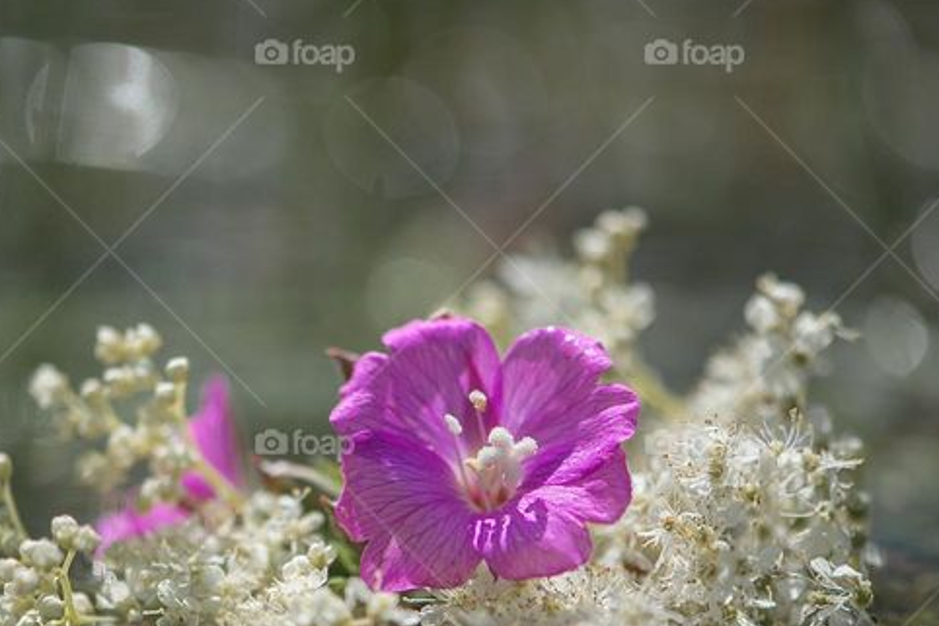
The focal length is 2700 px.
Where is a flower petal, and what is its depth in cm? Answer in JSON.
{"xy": [406, 513], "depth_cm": 20.4}
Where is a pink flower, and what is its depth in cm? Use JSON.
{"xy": [480, 455], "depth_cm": 20.3}
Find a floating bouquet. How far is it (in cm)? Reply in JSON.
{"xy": [439, 515], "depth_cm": 20.4}
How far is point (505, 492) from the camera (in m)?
0.205
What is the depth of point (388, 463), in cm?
20.5
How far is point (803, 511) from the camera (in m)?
0.201
